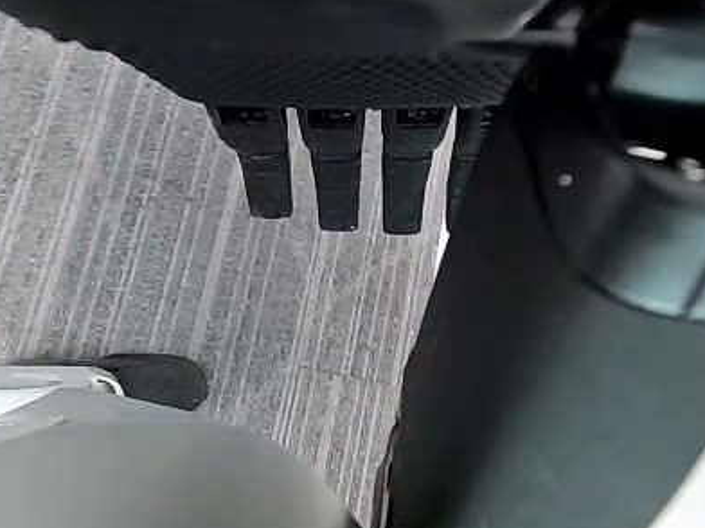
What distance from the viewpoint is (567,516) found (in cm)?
6.8

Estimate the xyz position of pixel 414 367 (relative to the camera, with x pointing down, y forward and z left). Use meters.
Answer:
(0.015, 0.076, -0.009)

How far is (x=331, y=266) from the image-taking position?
675 mm

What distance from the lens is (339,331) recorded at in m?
0.666

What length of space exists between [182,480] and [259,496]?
1.7cm

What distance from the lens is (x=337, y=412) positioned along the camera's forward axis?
2.140 feet

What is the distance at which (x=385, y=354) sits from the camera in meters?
0.682

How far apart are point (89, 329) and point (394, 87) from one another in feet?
1.934

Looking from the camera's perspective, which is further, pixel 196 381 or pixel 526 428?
pixel 196 381

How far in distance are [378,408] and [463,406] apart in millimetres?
627

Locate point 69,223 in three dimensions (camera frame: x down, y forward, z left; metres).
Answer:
(-0.044, 0.592, 0.304)

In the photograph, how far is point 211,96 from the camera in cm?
9.0

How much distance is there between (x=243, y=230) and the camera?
2.123 feet

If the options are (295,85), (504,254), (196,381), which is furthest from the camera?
(196,381)

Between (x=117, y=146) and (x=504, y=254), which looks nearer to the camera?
(x=504, y=254)

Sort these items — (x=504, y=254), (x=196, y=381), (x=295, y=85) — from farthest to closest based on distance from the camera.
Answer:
(x=196, y=381), (x=295, y=85), (x=504, y=254)

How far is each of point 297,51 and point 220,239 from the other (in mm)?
592

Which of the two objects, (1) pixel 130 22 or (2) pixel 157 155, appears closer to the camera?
(1) pixel 130 22

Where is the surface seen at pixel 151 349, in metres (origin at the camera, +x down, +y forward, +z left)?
(0.093, 0.600, 0.220)

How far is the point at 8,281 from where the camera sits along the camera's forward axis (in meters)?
0.571

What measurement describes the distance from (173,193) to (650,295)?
0.631 metres

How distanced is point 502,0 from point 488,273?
27mm

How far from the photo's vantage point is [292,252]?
0.662m
